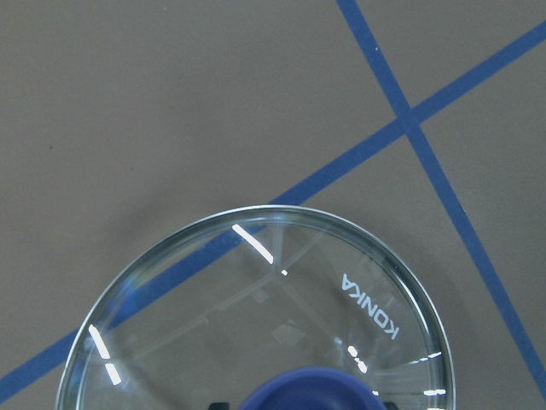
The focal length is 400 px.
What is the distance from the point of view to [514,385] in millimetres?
252

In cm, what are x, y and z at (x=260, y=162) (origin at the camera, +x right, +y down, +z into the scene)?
(-0.6, -2.3, 20.7)

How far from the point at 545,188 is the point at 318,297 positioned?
16.5 centimetres

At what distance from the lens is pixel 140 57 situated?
7.48 inches

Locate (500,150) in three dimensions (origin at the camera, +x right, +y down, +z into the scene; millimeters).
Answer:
(138, -34, 241)

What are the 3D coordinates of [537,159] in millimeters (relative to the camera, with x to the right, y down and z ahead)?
(166, -30, 247)

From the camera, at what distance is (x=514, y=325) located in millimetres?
250

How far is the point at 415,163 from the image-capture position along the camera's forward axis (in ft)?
0.746

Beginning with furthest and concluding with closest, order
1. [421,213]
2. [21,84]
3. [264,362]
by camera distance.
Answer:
[421,213] > [264,362] > [21,84]

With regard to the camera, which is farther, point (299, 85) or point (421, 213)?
point (421, 213)

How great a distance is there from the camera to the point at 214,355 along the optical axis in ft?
0.661

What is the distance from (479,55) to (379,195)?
0.104 meters

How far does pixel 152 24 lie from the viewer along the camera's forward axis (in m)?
0.190

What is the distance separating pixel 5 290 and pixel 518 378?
0.980 ft

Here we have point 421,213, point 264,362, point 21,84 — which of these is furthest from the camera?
point 421,213

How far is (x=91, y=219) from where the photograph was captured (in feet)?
0.622

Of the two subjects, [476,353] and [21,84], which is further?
[476,353]

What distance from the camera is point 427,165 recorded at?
0.229 metres

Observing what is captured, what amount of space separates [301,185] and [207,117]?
0.197 ft

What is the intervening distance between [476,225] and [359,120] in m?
0.098

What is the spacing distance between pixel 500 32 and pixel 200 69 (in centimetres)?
18.0

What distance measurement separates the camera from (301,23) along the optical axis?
0.207 meters
